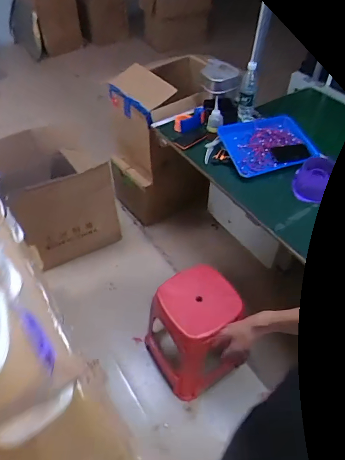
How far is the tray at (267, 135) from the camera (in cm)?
131.2
